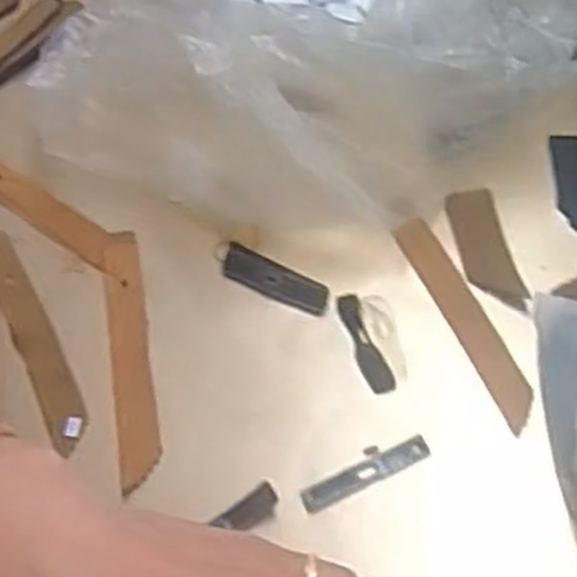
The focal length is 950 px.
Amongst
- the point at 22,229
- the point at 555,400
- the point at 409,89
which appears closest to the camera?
the point at 555,400

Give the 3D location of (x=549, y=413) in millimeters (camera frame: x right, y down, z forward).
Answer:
(104, 50, 378)

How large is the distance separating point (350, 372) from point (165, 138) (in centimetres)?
14.9

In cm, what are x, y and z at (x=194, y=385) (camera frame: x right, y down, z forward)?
(-3.9, 4.0, 40.8)

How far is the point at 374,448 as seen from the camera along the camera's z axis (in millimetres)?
384

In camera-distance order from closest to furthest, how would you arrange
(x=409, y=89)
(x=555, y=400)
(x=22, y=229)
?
(x=555, y=400)
(x=409, y=89)
(x=22, y=229)

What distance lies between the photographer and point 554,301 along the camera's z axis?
1.345 feet

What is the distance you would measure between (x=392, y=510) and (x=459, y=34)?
203mm

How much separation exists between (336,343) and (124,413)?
3.70 inches

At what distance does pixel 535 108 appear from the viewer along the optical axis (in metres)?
0.457

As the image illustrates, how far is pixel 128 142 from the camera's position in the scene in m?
0.470

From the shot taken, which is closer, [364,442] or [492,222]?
[364,442]

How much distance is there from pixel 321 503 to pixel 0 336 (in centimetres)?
16.4

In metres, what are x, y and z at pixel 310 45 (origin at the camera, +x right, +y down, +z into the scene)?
(0.010, -0.112, 0.431)

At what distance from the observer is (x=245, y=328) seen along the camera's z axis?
1.394 ft

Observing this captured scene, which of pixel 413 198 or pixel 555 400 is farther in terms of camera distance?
pixel 413 198

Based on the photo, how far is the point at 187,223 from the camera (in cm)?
46.3

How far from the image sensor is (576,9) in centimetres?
43.1

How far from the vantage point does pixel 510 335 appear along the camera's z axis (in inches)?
16.09

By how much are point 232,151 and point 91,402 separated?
12.6 centimetres

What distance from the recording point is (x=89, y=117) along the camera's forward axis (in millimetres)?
481

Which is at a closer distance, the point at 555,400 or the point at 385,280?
the point at 555,400

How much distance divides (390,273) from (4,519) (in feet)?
0.657
